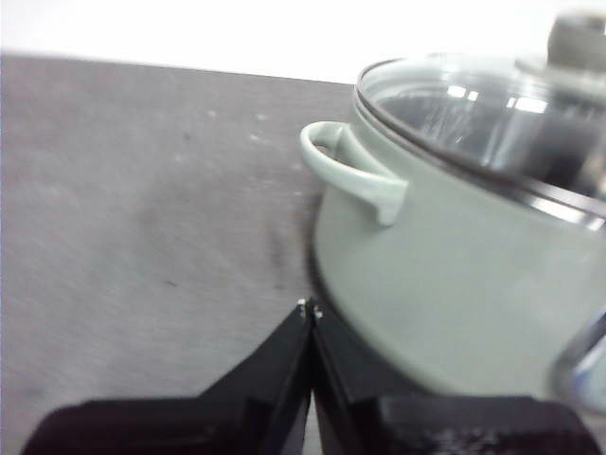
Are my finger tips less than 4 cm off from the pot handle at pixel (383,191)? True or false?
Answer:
false
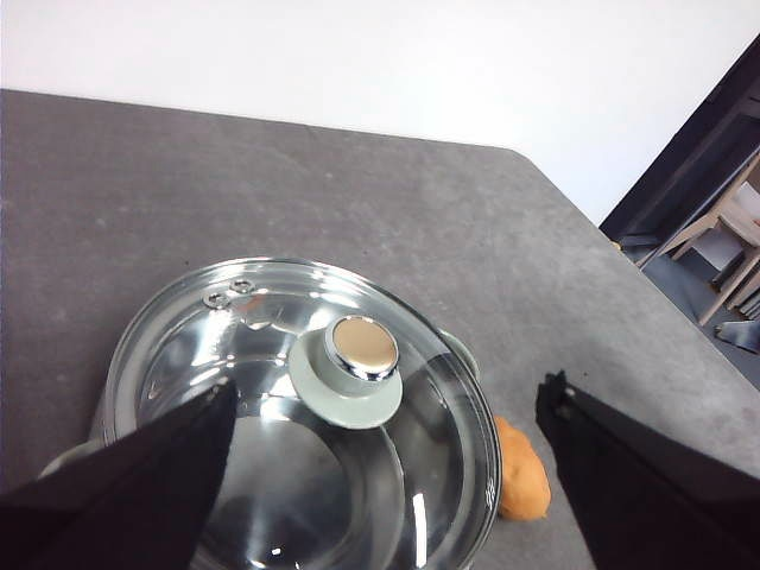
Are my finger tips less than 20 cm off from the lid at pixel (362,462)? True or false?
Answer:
false
